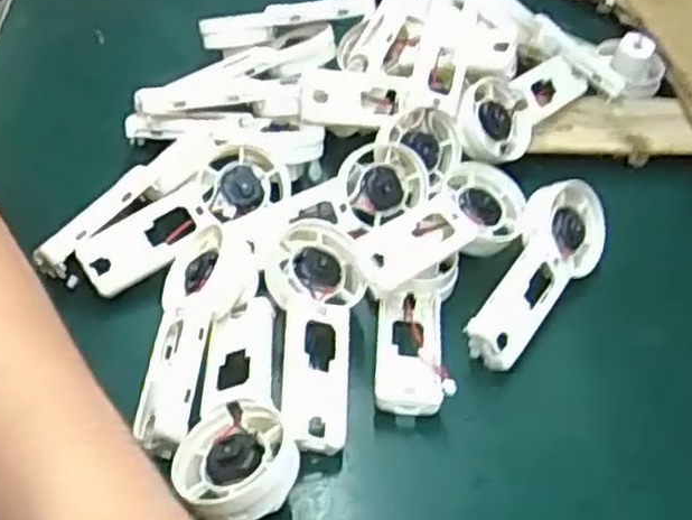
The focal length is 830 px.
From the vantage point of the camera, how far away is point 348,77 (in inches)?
15.06

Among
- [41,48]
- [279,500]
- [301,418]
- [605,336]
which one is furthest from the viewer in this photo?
[41,48]

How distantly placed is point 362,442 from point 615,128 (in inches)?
8.62

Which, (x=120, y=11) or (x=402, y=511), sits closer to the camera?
(x=402, y=511)

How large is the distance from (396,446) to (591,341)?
0.096 m

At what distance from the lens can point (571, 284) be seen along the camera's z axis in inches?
13.75

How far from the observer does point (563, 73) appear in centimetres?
42.4

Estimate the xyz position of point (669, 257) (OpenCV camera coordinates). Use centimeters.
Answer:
(14.7, -0.1, 37.9)

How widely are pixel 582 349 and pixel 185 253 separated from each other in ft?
0.540

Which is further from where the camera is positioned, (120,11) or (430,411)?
(120,11)

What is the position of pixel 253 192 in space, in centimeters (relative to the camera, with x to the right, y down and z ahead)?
(-3.9, -2.9, 35.4)

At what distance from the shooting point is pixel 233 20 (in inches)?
16.81

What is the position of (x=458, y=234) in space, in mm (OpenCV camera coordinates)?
(45, -10, 333)

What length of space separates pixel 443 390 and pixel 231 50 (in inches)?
8.88

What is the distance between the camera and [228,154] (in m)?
0.358

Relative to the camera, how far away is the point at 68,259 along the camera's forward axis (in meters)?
0.328

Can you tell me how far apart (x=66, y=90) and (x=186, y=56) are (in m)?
0.071

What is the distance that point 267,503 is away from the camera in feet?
0.827

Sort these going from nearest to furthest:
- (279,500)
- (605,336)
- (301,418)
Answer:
(279,500), (301,418), (605,336)

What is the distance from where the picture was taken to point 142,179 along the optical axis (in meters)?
0.345

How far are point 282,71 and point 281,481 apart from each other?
0.231m

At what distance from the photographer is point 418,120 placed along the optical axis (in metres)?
0.384
